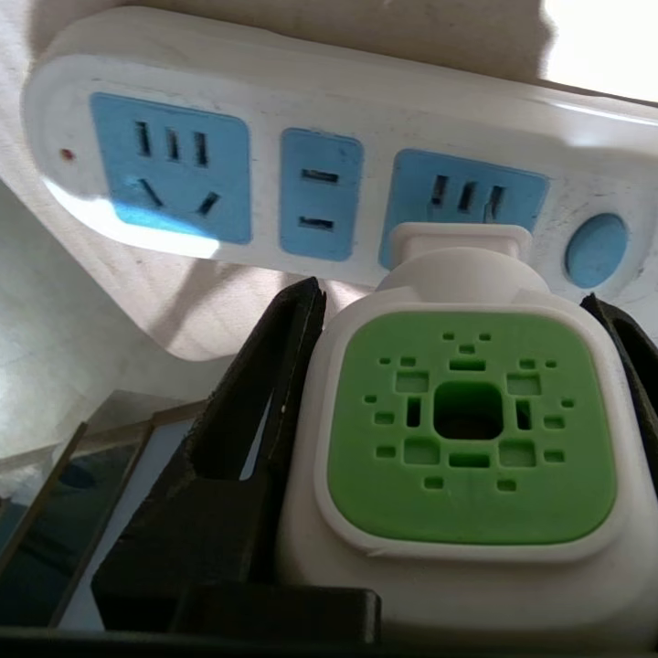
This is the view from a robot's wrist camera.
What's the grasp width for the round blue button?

0.020 m

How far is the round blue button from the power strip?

0.068 m

